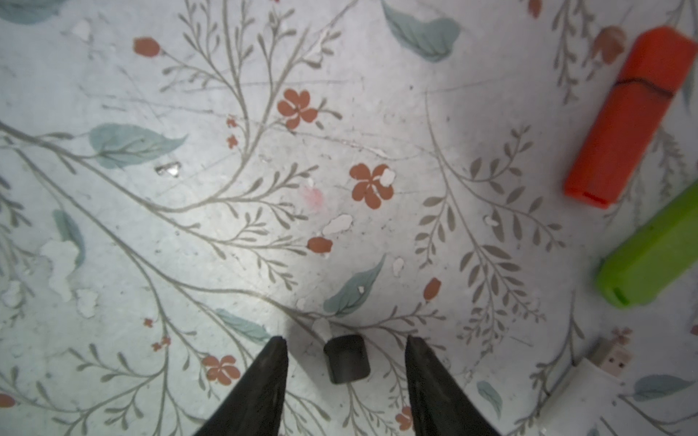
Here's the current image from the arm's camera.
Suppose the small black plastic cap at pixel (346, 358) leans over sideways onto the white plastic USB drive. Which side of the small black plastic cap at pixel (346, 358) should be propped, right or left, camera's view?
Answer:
right
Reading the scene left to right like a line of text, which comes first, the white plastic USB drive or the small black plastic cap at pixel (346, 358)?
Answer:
the small black plastic cap
